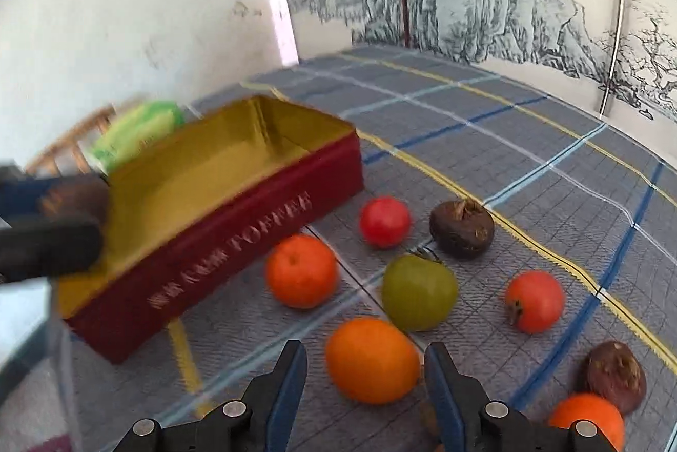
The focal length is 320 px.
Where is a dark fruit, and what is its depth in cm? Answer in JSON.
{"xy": [460, 225], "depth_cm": 17.6}
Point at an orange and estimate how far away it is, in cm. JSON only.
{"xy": [301, 269], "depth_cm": 15.5}
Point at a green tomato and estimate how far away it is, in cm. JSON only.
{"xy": [420, 290], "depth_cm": 14.1}
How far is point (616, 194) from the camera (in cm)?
22.3
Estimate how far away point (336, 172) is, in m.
0.208
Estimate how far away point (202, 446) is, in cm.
6.0
